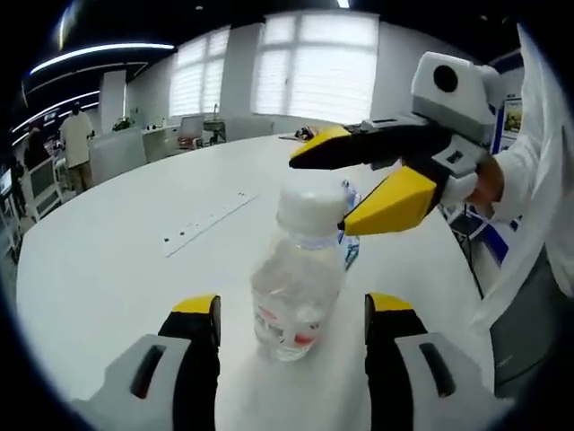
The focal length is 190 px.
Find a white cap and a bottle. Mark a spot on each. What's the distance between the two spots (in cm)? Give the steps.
White cap: at (311, 210), depth ≈ 7.5 cm
Bottle: at (298, 280), depth ≈ 9.0 cm
Offset across the image ≈ 3.5 cm
Depth offset = 9.0 - 7.5 = 1.5 cm
Distance = √(offset across the image² + depth offset²) = √(3.5² + 1.5²) = 3.8 cm
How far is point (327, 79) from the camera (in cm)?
195.5
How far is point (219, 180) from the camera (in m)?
0.533
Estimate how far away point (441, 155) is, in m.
0.096
